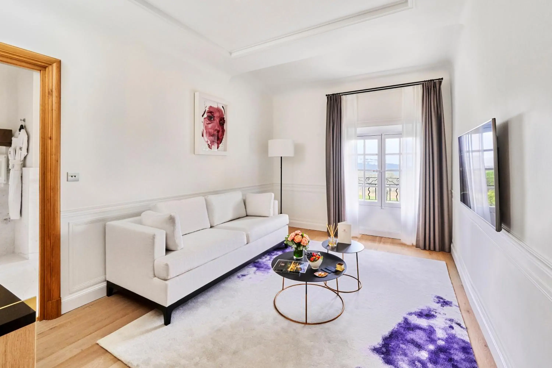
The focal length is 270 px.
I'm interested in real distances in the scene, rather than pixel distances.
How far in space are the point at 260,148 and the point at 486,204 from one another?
12.9ft

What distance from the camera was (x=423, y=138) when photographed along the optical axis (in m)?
4.14

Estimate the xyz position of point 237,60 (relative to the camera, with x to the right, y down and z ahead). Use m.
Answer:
(-0.53, -1.71, 3.71)

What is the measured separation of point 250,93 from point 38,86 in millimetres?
3179

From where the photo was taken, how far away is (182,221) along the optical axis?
3025 mm

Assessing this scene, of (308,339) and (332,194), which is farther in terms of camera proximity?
(332,194)

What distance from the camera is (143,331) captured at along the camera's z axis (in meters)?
2.08

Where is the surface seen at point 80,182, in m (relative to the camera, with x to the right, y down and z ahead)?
(-1.81, -0.01, 2.49)

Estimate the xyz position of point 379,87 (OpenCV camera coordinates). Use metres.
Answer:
(1.75, -1.63, 4.50)

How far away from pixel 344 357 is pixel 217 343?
89 cm

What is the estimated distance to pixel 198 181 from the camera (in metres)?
3.82

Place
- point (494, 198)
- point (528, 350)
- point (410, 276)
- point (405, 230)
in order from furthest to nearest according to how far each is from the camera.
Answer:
point (405, 230)
point (410, 276)
point (494, 198)
point (528, 350)

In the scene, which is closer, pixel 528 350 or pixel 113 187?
pixel 528 350

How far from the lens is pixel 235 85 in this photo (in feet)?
14.8

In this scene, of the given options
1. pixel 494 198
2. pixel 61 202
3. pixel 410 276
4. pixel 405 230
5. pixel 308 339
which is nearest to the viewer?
pixel 494 198

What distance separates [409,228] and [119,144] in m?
4.23

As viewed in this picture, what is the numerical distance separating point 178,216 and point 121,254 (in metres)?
0.63

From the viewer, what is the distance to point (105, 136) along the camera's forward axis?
105 inches

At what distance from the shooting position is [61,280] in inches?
93.0

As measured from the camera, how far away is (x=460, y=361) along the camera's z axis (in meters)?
1.74

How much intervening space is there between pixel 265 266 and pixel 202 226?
0.92 m

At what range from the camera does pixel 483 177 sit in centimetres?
183
